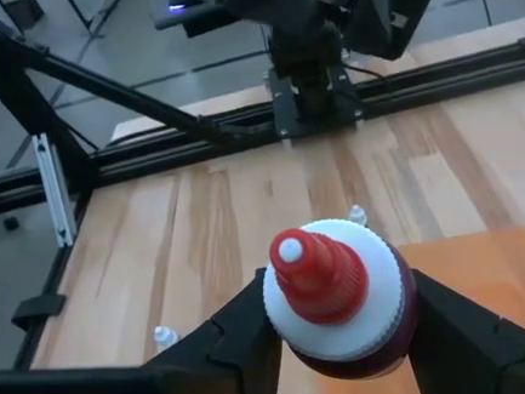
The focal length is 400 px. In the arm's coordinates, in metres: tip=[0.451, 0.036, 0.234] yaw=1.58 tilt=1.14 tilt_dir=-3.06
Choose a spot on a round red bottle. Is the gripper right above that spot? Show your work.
Round red bottle: pixel (336, 300)
Spot straight below the gripper: (341, 282)
Gap right in the image: about 0.000 m
Gap up in the image: about -0.021 m
Image right, in the arm's axes = (cos(yaw), sin(yaw)) = (cos(1.58), sin(1.58)) = (-0.009, 1.000)
Image up, in the arm's axes = (-sin(yaw), cos(yaw)) = (-1.000, -0.009)
Move = gap right * image right + gap up * image up = 0.000 * (-0.009, 1.000) + (-0.021) * (-1.000, -0.009) = (0.021, 0.000) m
New position = tip + move = (0.451, 0.036) + (0.021, 0.000) = (0.472, 0.036) m
Length of the move = sqrt(0.021^2 + 0.000^2) = 0.021 m
Lined up (within 0.02 m)? 0.021 >= 0.02, so no
